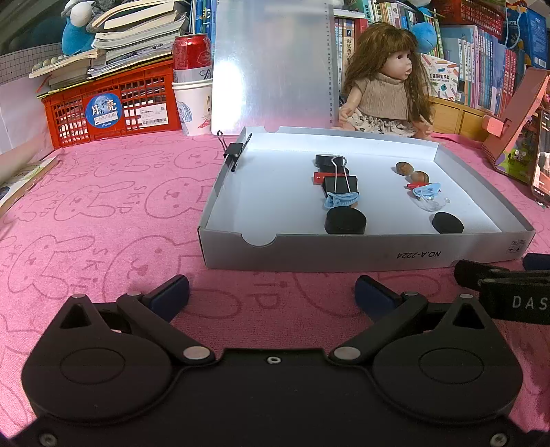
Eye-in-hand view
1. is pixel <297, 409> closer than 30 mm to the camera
No.
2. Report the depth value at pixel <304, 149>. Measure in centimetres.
33.8 cm.
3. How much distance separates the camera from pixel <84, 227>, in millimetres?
203 mm.
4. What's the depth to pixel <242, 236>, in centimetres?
15.1 cm.
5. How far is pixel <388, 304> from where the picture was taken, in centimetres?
10.0 cm.
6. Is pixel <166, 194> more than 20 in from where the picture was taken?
No.
